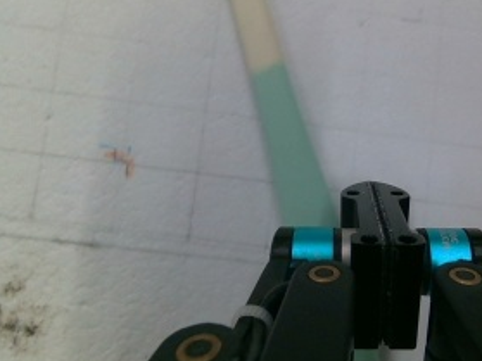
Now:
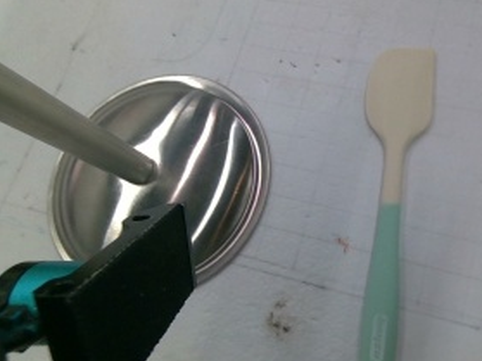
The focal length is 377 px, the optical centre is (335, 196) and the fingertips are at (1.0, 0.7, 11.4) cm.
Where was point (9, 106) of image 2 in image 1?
out of view
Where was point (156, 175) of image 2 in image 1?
out of view
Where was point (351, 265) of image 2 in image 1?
[141, 197]
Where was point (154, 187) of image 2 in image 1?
out of view
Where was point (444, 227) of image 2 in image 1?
[303, 109]
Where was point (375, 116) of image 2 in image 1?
out of view
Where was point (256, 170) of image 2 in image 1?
out of view
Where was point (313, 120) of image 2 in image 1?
out of view
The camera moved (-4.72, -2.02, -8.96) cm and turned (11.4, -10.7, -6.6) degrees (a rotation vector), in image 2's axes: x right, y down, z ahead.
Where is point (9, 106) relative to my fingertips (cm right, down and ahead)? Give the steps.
In image 1: out of view, so can't triangulate
Estimated depth ≈ 13.9 cm
Right of the camera ≈ -12.2 cm
Down from the camera ≈ -3.4 cm
Offset = (right, down, depth) − fingertips = (-12.2, -3.4, 13.9) − (1.0, 0.7, 11.4) = (-13.2, -4.1, 2.5) cm
Is that point where the fingertips would close? no
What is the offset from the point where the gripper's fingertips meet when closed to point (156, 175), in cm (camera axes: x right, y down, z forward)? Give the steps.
In image 1: out of view, so can't triangulate
Estimated depth ≈ 22.8 cm
Right of the camera = (x − centre x) × depth / focal length = (156 − 335) × 22.8 / 377 = -10.8 cm
Down from the camera = (y − centre y) × depth / focal length = (175 − 196) × 22.8 / 377 = -1.3 cm
Offset = (right, down, depth) − fingertips = (-10.8, -1.3, 22.8) − (1.0, 0.7, 11.4) = (-11.8, -2.0, 11.4) cm
Is that point where the fingertips would close? no
